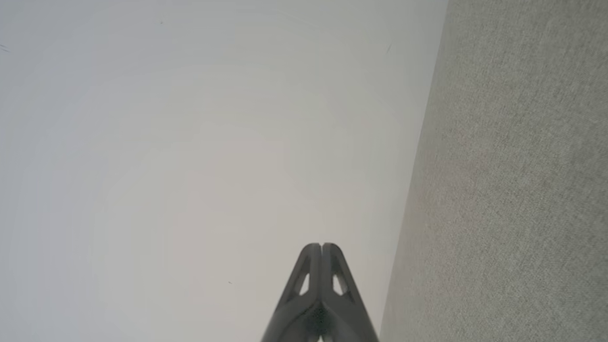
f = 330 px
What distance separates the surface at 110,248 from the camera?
~59.5 cm

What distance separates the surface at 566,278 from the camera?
~14.6 cm

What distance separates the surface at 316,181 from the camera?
~56.8 cm

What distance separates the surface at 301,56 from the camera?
~50.7 cm

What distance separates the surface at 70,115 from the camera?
~51.0 cm

